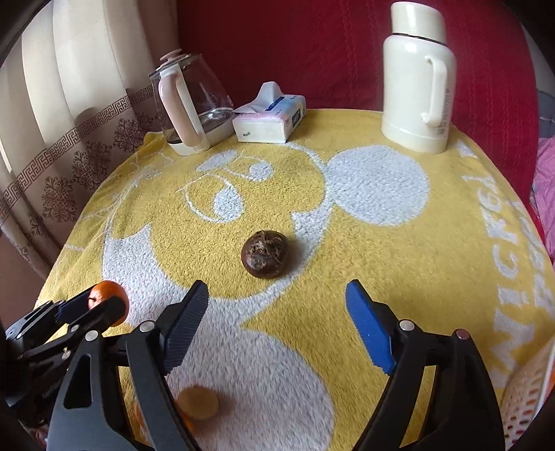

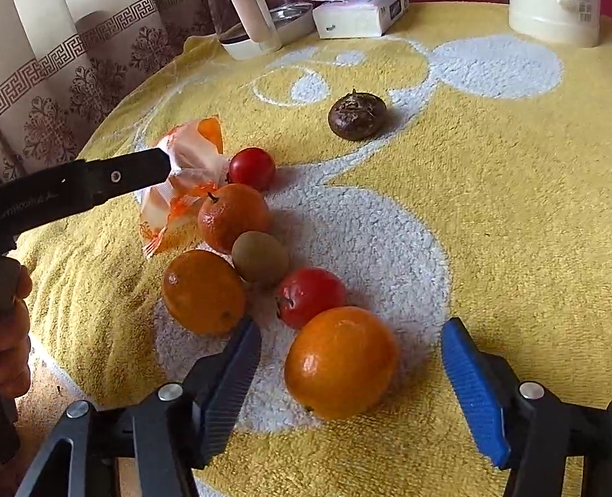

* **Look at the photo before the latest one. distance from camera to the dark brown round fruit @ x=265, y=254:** 6.5 in.
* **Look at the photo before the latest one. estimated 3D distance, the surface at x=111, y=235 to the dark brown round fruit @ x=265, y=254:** 10.0 in.
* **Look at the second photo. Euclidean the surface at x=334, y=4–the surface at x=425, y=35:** 4.9 in.
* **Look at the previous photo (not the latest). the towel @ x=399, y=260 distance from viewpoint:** 6.2 in.
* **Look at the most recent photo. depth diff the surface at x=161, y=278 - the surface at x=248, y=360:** 3.9 in.
